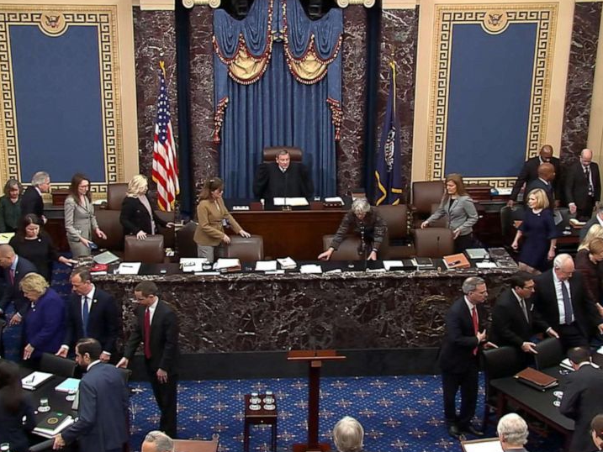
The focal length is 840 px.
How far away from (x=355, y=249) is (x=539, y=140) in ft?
14.5

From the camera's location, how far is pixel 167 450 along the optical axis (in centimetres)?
526

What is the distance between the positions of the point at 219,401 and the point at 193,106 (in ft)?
16.7

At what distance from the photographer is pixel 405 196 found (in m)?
12.2

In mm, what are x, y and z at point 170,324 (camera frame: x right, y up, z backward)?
(-1076, -811, -6828)

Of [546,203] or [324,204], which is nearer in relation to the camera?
[546,203]

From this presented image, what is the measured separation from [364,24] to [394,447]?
6385 millimetres

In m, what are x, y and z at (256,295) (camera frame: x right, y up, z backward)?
(-0.44, -0.69, -8.25)

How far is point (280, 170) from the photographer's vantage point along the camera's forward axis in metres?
11.3

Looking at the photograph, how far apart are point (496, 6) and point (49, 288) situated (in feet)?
24.7

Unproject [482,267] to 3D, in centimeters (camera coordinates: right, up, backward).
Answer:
(181, -42, -843)

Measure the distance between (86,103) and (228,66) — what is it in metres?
2.07

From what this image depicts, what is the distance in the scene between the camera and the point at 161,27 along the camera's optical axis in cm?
1131

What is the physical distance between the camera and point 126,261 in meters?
8.91

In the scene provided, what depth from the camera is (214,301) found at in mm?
8219

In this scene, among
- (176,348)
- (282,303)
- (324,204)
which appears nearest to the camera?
(176,348)

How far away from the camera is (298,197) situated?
1137cm

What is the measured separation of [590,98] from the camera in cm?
1199

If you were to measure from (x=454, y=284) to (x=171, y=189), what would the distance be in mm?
4285

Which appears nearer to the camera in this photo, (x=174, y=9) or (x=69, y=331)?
(x=69, y=331)

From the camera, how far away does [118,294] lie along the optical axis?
807 centimetres

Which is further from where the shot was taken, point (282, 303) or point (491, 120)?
point (491, 120)

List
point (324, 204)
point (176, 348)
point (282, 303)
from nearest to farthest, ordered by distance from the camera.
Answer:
point (176, 348) → point (282, 303) → point (324, 204)
